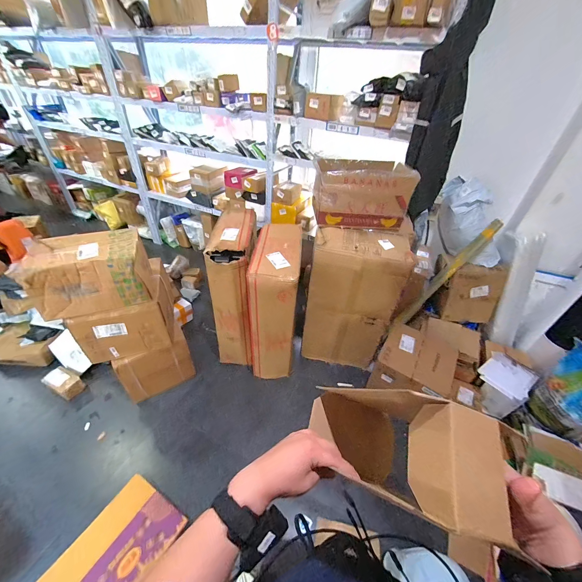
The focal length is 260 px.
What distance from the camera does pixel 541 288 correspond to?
3.785ft

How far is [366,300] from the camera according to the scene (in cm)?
127.2

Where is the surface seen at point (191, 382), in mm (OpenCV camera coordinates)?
(-553, 510, 1449)

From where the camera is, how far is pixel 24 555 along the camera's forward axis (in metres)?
0.976

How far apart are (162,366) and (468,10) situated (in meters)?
2.045

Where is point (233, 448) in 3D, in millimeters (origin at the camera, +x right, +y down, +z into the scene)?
(-278, 766, 1269)

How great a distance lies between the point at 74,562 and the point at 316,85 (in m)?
2.638

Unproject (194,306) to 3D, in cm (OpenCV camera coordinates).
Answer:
(-69.3, 11.0, 187.9)

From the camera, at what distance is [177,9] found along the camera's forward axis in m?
1.579

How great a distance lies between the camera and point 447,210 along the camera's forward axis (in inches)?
54.38

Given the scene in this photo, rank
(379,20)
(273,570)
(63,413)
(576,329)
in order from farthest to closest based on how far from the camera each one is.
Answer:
1. (63,413)
2. (379,20)
3. (576,329)
4. (273,570)

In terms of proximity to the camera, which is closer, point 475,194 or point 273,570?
point 273,570

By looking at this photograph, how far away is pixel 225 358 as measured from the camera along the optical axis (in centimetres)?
151.2

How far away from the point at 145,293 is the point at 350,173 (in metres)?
1.015

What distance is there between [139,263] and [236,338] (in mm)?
593

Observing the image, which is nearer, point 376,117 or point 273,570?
point 273,570

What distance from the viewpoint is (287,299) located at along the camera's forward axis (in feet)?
3.744

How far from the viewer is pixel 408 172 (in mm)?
1206

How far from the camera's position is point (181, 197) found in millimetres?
2184

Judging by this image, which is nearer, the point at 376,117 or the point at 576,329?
the point at 576,329

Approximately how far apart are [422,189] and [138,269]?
4.475 ft

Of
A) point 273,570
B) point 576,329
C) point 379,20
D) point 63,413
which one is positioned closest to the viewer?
point 273,570

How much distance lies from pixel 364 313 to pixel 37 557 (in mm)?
1634
